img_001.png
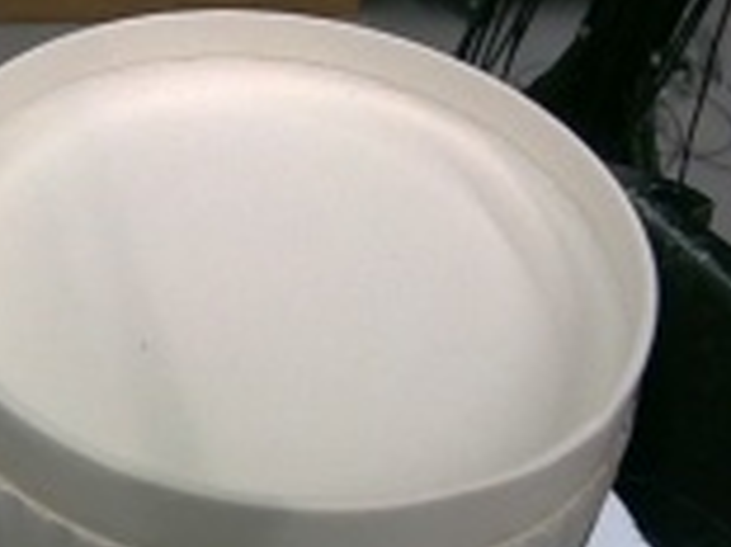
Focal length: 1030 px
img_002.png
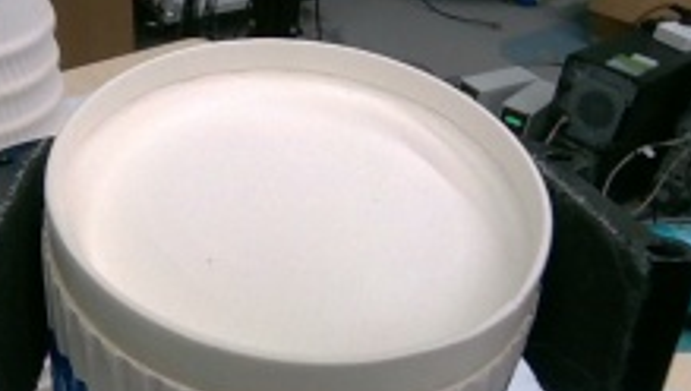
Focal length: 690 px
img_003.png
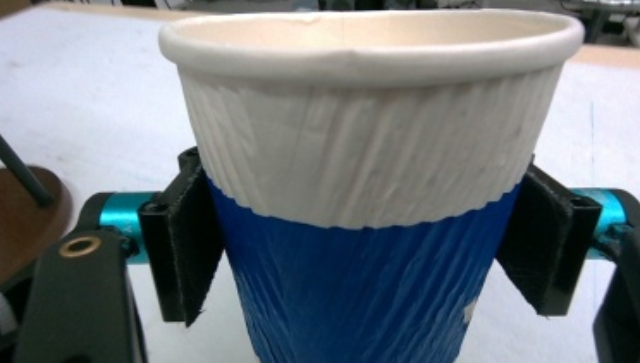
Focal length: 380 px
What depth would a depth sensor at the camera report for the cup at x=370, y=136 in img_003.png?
Around 5.1 centimeters.
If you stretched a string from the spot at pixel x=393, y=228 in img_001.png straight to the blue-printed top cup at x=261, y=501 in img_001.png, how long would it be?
Around 3.6 centimeters.
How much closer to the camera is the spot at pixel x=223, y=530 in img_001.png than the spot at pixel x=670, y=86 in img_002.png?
154.8 centimeters.
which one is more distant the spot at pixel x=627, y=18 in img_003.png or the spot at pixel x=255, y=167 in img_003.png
The spot at pixel x=627, y=18 in img_003.png.
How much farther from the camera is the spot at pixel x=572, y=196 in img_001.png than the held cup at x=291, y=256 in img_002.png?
2.2 centimeters.
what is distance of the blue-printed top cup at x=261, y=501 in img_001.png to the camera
Around 6.8 centimeters.
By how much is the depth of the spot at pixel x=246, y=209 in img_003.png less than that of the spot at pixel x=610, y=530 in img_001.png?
39.1 centimeters.
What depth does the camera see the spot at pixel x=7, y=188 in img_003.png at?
Around 20.9 centimeters.
